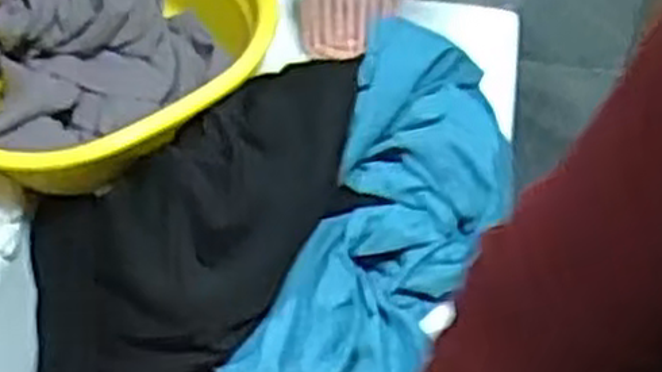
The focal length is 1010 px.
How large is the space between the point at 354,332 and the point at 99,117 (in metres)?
0.25

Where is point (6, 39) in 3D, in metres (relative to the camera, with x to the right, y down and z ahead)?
(-0.232, -0.105, 0.749)

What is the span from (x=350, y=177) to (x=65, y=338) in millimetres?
227

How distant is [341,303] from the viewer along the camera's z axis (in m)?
0.68

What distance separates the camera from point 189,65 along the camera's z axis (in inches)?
31.23

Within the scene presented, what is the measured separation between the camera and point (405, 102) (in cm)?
68.2

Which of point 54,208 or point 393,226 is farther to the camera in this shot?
point 54,208

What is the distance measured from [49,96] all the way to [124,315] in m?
0.17

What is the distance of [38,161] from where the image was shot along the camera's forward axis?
67.1 centimetres

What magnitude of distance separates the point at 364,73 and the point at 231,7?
0.560 feet

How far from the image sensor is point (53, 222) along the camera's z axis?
74.7 centimetres

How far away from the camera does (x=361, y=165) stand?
0.69 m

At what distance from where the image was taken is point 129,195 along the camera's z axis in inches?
28.46

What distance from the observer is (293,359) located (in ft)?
2.17

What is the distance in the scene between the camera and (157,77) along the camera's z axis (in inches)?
30.51

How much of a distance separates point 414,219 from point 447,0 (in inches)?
10.35

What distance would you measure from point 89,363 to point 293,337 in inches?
5.71

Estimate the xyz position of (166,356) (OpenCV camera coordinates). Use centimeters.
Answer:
(-10.4, 10.9, 66.8)

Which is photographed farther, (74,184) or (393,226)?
(74,184)

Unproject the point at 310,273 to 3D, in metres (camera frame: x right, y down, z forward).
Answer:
(-0.013, 0.058, 0.675)
